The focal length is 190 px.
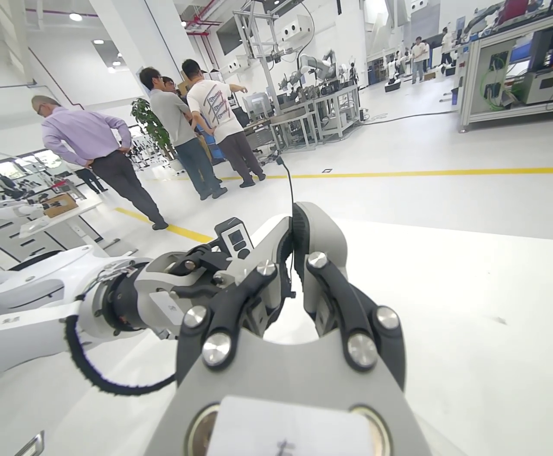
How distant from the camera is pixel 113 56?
4952 millimetres

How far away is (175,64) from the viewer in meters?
4.446

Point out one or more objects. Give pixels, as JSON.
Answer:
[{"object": "thin black zip tie", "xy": [289, 181]}]

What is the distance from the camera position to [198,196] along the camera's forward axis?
3.465 m

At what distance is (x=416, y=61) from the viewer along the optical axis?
5.161 m

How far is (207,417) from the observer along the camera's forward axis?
0.153 feet

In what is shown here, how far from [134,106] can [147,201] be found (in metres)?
3.846

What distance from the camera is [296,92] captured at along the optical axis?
3773 mm

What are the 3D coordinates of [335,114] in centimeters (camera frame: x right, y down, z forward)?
(79.9, -185.1, 357.9)

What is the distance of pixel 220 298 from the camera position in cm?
7.5

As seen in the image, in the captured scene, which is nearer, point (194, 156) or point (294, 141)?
point (194, 156)

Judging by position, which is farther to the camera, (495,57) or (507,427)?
(495,57)

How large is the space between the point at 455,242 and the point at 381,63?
23.789ft

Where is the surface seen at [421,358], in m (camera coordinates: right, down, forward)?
(0.162, 0.184, 0.243)

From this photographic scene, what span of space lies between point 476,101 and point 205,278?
11.082ft

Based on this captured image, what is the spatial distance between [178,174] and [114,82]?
281.6cm

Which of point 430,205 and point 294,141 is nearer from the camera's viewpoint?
point 430,205

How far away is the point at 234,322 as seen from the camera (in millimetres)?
65
